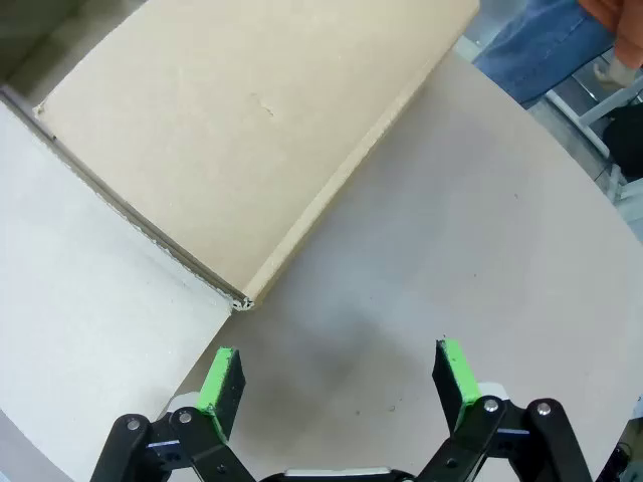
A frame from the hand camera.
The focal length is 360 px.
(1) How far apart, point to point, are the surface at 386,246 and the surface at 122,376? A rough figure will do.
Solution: About 0.20 metres.
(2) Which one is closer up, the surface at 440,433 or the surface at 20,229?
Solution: The surface at 20,229.
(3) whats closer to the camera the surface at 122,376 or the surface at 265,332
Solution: The surface at 122,376.
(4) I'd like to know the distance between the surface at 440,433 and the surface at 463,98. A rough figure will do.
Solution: About 0.29 metres.
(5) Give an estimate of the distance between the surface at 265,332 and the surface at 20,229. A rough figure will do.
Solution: About 0.17 metres.
